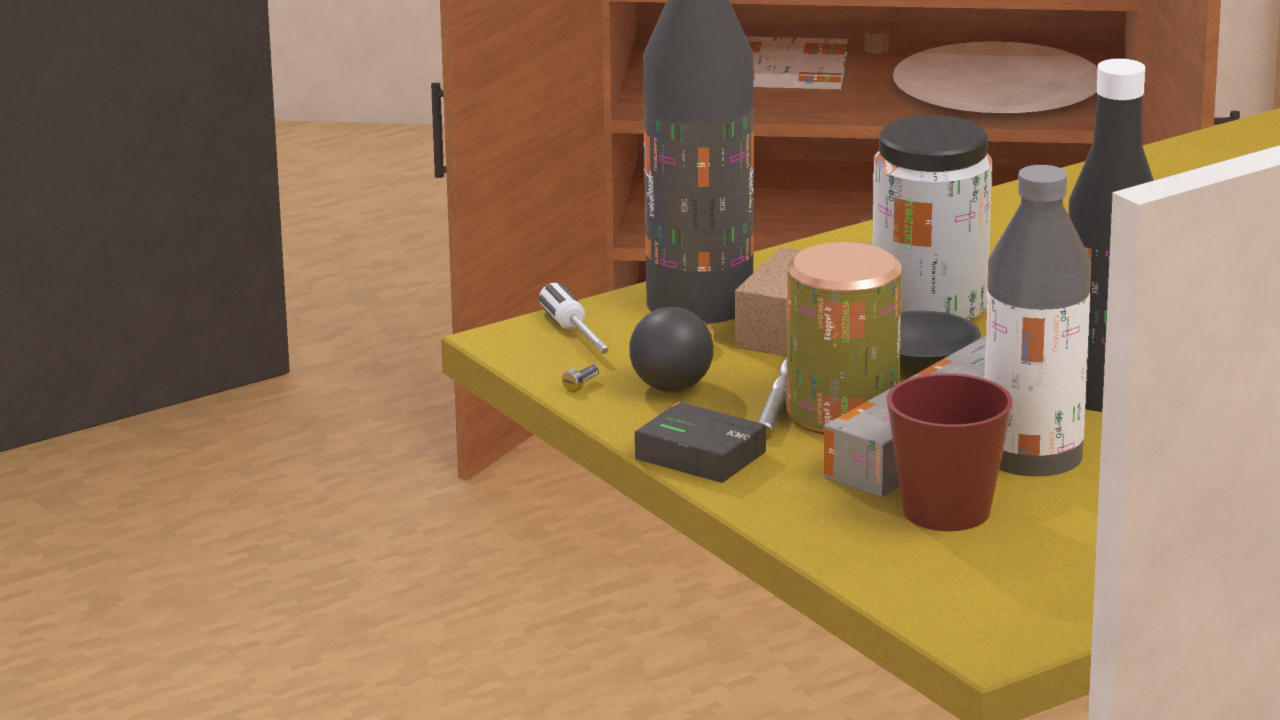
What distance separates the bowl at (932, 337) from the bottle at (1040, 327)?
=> 23 centimetres
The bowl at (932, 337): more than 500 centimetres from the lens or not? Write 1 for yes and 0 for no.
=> 0
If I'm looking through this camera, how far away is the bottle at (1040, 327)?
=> 219 centimetres
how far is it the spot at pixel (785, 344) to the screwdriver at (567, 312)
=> 16 centimetres
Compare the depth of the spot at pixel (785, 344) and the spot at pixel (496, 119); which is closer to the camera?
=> The spot at pixel (785, 344)
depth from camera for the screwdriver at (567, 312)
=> 245 centimetres
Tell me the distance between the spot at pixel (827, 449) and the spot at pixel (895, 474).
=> 5 centimetres
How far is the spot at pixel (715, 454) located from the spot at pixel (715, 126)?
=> 28 centimetres
